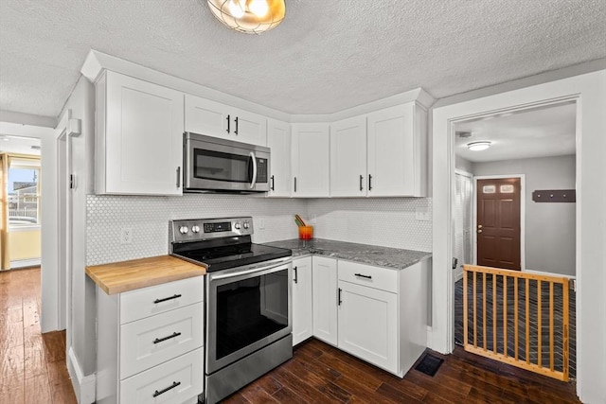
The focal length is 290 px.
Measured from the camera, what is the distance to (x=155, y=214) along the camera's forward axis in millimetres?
2281

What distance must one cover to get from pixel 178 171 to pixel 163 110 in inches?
17.3

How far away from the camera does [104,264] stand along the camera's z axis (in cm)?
199

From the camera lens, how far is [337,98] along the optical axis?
8.29ft

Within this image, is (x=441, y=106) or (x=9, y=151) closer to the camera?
(x=441, y=106)

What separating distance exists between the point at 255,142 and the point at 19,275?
560 centimetres

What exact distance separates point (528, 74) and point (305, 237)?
242 cm

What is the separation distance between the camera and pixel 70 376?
2.22 meters

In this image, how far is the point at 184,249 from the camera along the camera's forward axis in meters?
2.37

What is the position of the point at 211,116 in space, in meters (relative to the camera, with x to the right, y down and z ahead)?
(-0.73, -0.68, 2.29)

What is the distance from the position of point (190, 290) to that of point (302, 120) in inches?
77.2

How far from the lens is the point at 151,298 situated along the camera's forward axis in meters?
1.63

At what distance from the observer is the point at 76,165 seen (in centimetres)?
211

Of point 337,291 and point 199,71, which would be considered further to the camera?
point 337,291

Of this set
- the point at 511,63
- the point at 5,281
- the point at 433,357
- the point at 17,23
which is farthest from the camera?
the point at 5,281

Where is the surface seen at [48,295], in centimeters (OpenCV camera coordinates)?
(-261, 96, 294)

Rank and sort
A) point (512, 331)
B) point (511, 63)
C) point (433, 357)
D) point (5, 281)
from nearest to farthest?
point (511, 63) → point (433, 357) → point (512, 331) → point (5, 281)

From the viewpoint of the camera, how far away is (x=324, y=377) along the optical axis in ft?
7.14

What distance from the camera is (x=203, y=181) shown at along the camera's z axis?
2.21 m

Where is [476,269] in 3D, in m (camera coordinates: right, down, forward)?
(1.52, 0.59, 2.51)

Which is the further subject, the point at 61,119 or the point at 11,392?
the point at 61,119

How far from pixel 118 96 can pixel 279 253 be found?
1.55m

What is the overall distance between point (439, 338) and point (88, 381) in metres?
2.70
